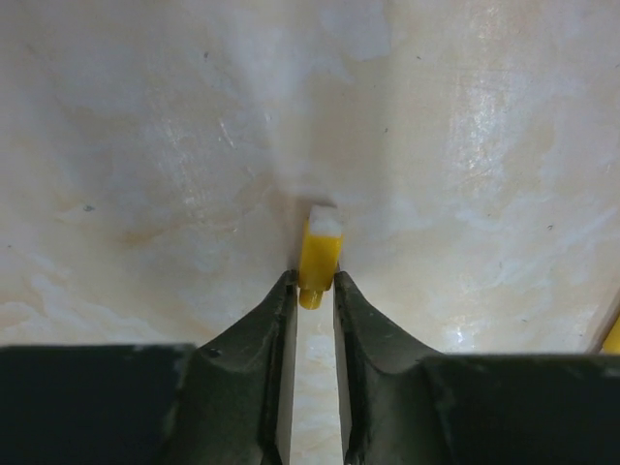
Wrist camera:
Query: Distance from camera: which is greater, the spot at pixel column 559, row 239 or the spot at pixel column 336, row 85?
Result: the spot at pixel column 559, row 239
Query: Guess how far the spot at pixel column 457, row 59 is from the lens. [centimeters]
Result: 10.9 centimeters
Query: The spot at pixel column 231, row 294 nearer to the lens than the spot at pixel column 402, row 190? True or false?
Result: false
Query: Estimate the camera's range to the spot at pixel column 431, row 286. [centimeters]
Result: 15.7 centimeters
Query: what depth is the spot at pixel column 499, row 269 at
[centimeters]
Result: 15.4 centimeters
